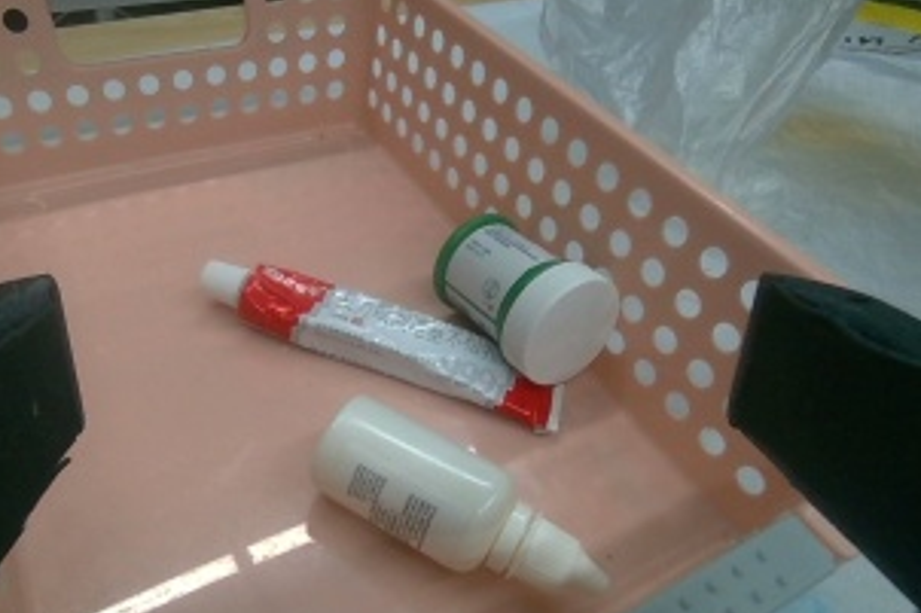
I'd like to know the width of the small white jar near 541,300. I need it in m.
approx. 0.032 m
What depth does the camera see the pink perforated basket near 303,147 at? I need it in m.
approx. 0.329 m
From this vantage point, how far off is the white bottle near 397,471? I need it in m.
approx. 0.181 m
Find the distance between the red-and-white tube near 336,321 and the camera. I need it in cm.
approx. 23.0 cm
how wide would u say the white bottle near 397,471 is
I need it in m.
approx. 0.028 m
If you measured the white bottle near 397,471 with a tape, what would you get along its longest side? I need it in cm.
approx. 8.5 cm
